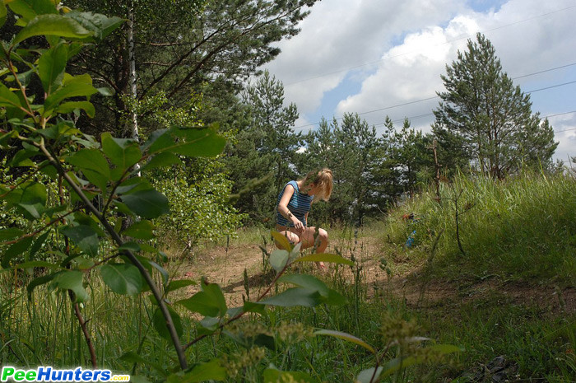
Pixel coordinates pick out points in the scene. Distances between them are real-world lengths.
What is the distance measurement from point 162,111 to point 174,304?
774 cm

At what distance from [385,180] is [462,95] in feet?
31.4

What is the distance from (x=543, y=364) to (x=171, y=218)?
5452mm

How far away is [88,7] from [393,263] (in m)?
7.01

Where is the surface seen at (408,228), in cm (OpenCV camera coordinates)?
(169, 52, 553)

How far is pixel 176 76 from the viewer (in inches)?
404

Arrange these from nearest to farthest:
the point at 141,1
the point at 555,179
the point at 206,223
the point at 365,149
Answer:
the point at 555,179 → the point at 206,223 → the point at 141,1 → the point at 365,149

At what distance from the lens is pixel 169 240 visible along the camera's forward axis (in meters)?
3.78

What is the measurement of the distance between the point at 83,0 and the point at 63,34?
826cm

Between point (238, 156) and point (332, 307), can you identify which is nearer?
point (332, 307)

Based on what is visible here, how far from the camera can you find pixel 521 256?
307 cm

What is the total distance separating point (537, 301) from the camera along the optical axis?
233cm

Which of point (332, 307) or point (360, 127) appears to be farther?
point (360, 127)

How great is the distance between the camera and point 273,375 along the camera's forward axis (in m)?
0.50

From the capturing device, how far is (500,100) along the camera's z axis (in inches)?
924

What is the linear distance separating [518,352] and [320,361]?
2.90 ft

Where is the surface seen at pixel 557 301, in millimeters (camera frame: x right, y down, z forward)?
(1562, 639, 2283)

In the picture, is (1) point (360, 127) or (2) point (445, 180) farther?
(1) point (360, 127)

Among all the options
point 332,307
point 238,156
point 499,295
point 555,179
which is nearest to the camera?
point 332,307

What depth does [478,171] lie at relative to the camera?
5.75 m

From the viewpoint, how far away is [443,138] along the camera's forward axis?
2436cm

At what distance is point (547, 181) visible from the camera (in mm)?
4652

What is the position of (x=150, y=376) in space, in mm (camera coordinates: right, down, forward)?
(-398, 538, 1144)
